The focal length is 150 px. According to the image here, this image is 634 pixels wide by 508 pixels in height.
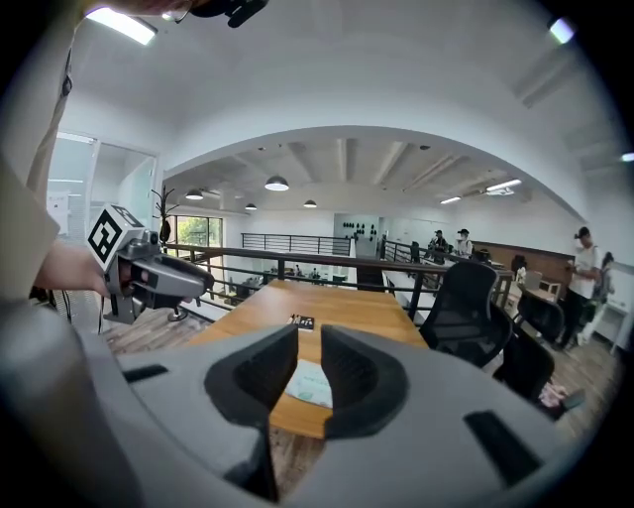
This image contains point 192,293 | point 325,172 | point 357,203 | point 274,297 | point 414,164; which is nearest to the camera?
point 192,293

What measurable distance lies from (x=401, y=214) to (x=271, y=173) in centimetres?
545.4

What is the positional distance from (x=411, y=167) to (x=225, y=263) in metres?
8.444

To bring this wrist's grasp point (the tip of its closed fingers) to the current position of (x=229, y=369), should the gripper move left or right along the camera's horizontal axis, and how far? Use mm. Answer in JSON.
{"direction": "left", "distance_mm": 38}

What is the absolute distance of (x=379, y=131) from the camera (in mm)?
1040

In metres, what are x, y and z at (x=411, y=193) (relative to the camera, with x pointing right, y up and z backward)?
(4.373, 2.497, -5.479)

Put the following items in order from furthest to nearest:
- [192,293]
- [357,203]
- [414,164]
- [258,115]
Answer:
1. [357,203]
2. [414,164]
3. [258,115]
4. [192,293]

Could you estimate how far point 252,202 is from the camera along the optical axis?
665.5 centimetres

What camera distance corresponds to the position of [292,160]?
4.106 metres

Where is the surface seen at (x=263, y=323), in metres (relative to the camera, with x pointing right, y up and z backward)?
(-0.230, -0.354, -0.682)

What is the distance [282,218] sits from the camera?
6714mm

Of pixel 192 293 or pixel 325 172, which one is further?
pixel 325 172

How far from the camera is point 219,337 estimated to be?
1.764 feet

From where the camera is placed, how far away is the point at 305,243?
6.742m

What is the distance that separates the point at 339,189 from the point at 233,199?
4197mm

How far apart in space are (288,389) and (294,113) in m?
1.860

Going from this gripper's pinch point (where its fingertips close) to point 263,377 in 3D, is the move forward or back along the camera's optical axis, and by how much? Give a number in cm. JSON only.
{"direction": "back", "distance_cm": 3.2}

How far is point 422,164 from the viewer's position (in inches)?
135.08

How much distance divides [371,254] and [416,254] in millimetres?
3179

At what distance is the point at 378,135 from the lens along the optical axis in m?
1.098

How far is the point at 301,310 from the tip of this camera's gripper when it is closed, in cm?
78.1

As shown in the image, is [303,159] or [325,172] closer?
[303,159]

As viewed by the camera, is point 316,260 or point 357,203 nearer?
point 316,260

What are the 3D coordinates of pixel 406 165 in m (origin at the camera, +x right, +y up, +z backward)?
(2.954, 2.649, -3.727)

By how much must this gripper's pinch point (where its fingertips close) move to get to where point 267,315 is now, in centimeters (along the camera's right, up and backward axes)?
(-21.9, -28.7, -65.6)

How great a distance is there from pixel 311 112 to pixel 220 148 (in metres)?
1.041

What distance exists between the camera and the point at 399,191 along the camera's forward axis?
5581mm
